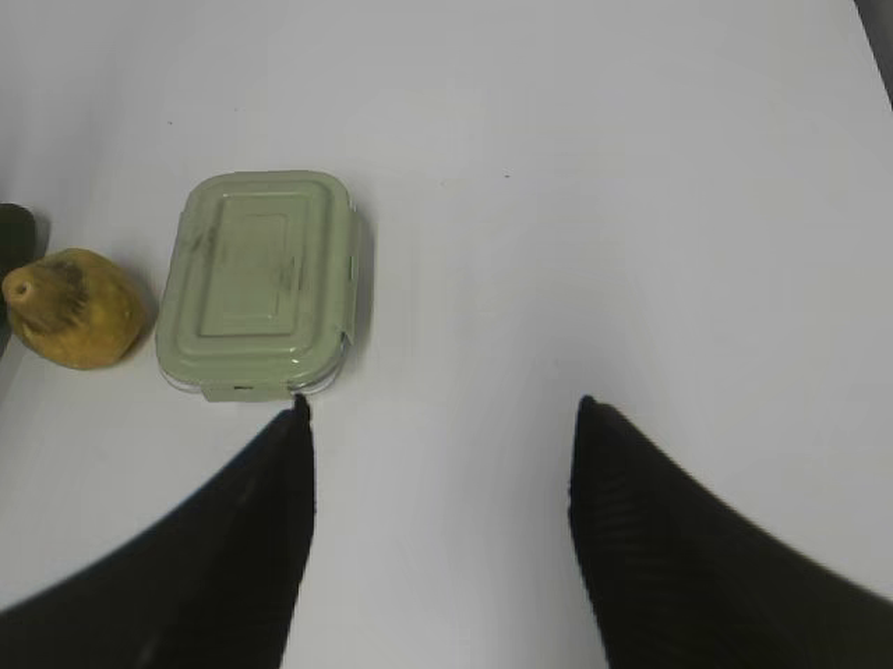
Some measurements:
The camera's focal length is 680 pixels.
**Question:** Is the lunch box near 263,285 positioned on the right or on the left of the pear, as seen in the image?
[A] right [B] left
**Answer:** A

**Question:** Is the lunch box near 263,285 slimmer than 20cm?
[A] Yes [B] No
**Answer:** A

